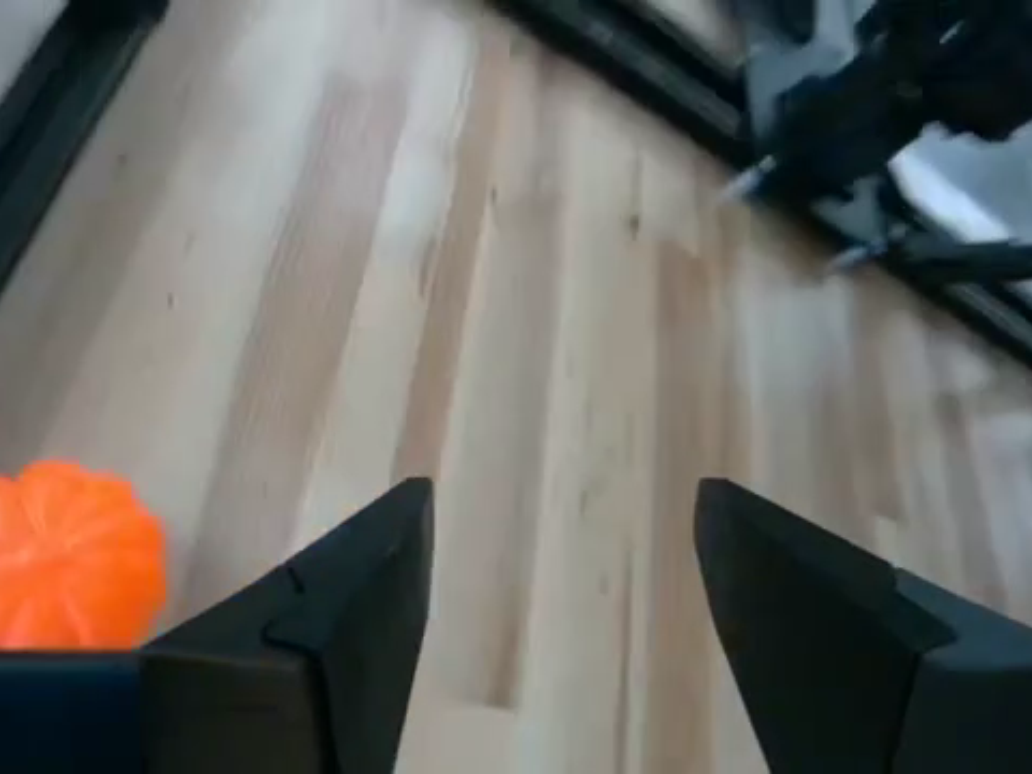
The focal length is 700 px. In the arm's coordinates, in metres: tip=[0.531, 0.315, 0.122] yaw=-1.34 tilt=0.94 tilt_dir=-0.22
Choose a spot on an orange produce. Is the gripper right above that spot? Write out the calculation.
Orange produce: at (33, 560)
Going straight down, the gripper lands at: (333, 623)
Gap right in the picture ≈ -0.077 m
Gap up in the picture ≈ 0.002 m
Picture right, in the arm's axes = (cos(yaw), sin(yaw)) = (cos(-1.34), sin(-1.34)) = (0.229, -0.973)
Picture up, in the arm's axes = (-sin(yaw), cos(yaw)) = (0.973, 0.229)
Move = gap right * picture right + gap up * picture up = -0.077 * (0.229, -0.973) + 0.002 * (0.973, 0.229) = (-0.016, 0.075) m
Target = tip + move = (0.531, 0.315) + (-0.016, 0.075) = (0.515, 0.390) m
Distance to move = sqrt((-0.016)^2 + 0.075^2) = 0.077 m
Lined up (within 0.02 m)? 0.077 >= 0.02, so no
